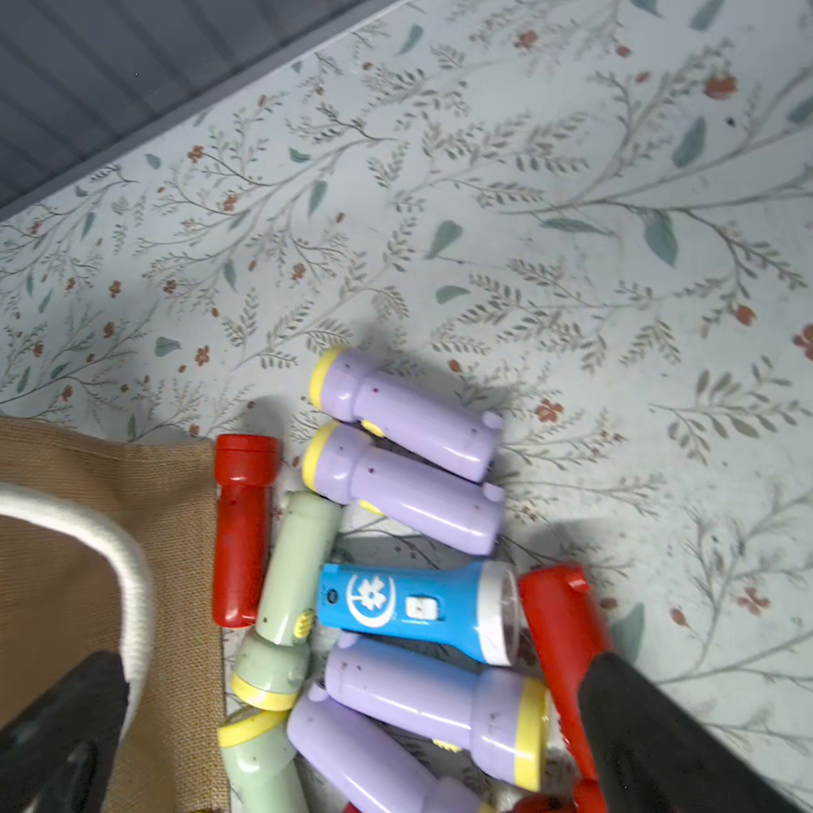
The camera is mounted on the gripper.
Suppose the gripper slides to the right. Is it moving away from the red flashlight at (246, 455)?
[A] No
[B] Yes
[B] Yes
If the gripper travels 9 centimetres the way it's pointing, do its fingertips pass the point level with the red flashlight at (246, 455)?
[A] Yes
[B] No
[B] No
Is the lilac flashlight at (358, 394) out of reach for the gripper fingertips if they can only go 30 centimetres in a straight line?
[A] Yes
[B] No
[B] No
